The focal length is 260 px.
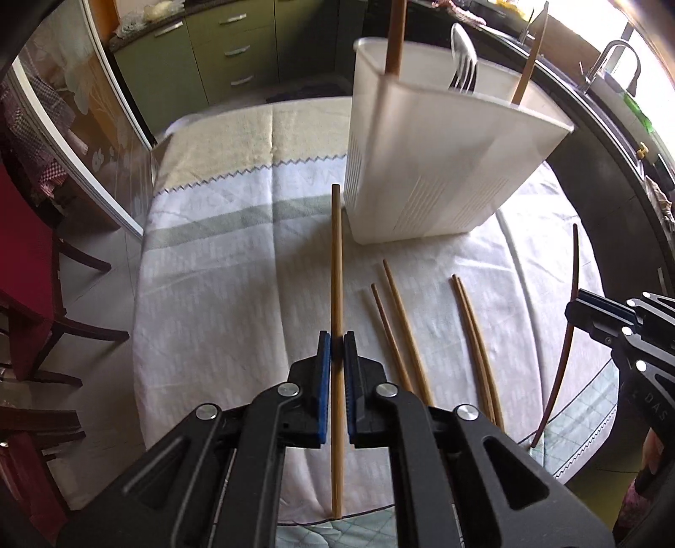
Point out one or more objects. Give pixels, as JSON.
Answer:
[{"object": "red chair", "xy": [25, 269]}]

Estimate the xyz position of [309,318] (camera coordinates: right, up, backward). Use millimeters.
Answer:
(-20, -33, -203)

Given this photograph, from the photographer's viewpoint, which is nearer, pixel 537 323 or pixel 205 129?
pixel 537 323

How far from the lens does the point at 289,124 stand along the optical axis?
0.922ft

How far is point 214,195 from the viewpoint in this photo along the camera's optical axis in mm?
239

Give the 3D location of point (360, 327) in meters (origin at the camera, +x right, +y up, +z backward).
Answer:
(0.020, -0.040, -0.203)

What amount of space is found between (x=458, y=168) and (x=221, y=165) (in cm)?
24.2

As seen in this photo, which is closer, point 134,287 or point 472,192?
point 472,192

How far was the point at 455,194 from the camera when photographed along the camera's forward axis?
16.3cm

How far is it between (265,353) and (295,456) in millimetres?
86

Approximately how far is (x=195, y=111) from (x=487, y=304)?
1731 mm

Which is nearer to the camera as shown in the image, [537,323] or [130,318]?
[537,323]

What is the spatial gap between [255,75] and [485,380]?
174.2 centimetres

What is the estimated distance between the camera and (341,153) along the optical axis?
265 millimetres

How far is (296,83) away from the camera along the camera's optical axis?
4.491 feet

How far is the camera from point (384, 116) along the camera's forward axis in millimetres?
97

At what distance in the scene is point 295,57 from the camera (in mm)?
1161

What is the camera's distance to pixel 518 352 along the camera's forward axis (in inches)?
7.87
